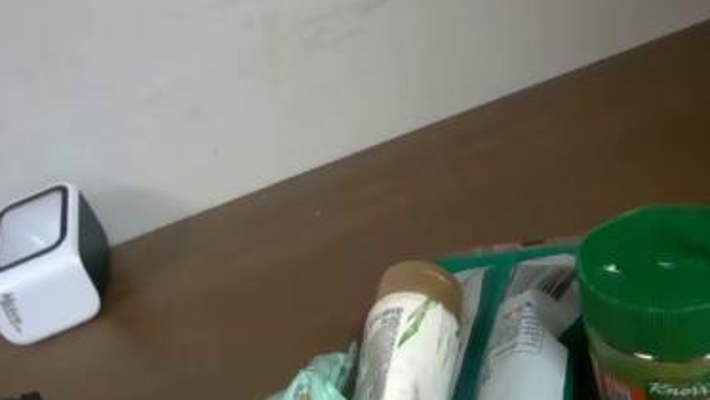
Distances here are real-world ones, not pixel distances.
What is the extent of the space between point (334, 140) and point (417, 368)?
381 millimetres

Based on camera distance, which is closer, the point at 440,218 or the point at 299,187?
the point at 440,218

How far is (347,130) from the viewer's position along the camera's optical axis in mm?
618

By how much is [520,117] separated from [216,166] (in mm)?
298

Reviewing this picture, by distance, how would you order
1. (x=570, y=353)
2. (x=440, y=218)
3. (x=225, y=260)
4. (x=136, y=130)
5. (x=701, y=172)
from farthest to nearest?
(x=136, y=130) → (x=225, y=260) → (x=440, y=218) → (x=701, y=172) → (x=570, y=353)

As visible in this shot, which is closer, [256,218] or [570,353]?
[570,353]

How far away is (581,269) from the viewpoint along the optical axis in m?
0.247

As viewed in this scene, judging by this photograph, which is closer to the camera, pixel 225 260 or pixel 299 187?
pixel 225 260

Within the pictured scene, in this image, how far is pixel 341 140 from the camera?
2.039 feet

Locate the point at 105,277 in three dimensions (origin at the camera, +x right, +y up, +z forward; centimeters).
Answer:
(-23.2, -7.1, 56.5)

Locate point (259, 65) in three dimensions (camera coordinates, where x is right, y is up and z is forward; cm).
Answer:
(-8.9, 12.5, 57.7)

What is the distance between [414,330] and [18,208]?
1.480ft

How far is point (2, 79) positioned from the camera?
550 mm

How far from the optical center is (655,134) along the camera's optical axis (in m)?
0.477

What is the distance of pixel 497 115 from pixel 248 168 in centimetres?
25.0

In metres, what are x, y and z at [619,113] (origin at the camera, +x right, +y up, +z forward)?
(0.222, 0.073, 0.524)

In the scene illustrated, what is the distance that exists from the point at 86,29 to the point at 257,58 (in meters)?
0.152

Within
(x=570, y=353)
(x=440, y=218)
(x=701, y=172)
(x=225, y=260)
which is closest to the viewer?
(x=570, y=353)

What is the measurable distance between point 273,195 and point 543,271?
1.150 feet

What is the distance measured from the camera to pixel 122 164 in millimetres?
603

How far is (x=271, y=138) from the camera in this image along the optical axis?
24.06 inches

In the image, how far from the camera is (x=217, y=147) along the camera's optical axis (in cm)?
60.8

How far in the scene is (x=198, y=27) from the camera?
1.814 ft
